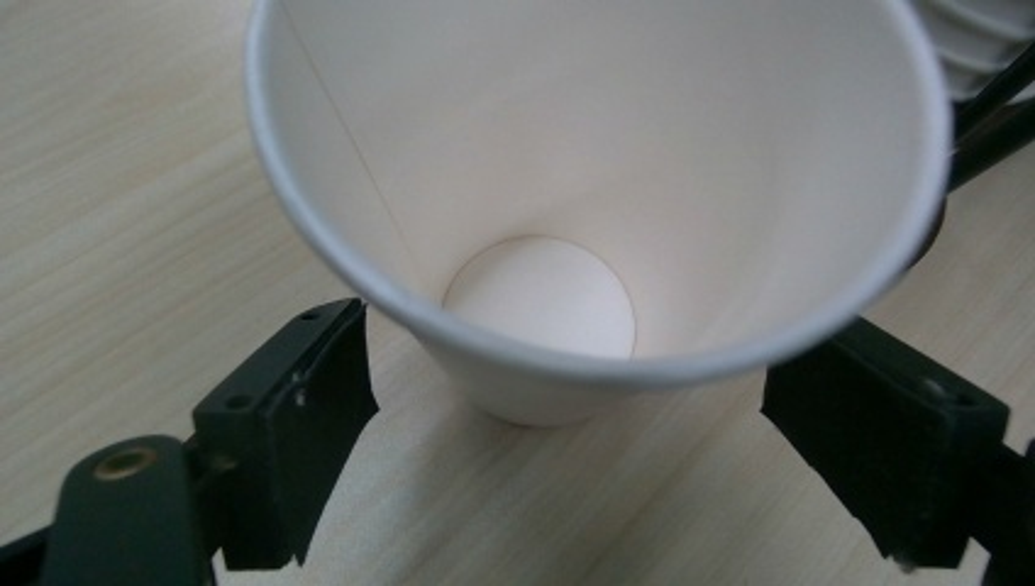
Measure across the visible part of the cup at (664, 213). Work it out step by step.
Actual size ≈ 7.3 cm
Edges: (289, 213), (938, 213)
Size in pixels = 938 - 289 = 649 px
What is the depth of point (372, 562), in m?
0.135
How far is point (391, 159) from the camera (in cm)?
11.1
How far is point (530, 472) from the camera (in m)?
0.146
